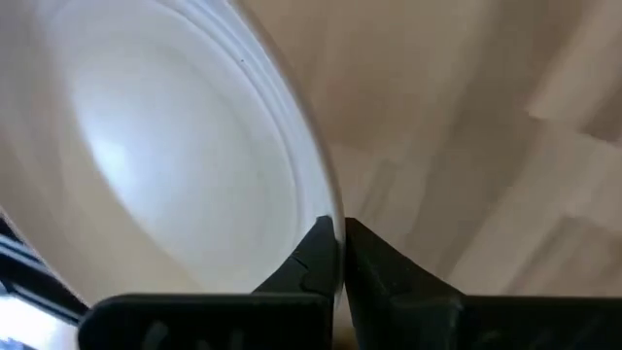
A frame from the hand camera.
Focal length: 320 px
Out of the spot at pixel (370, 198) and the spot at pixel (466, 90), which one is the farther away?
the spot at pixel (370, 198)
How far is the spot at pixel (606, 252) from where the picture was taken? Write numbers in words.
seventeen centimetres
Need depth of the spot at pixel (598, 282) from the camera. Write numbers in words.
eighteen centimetres
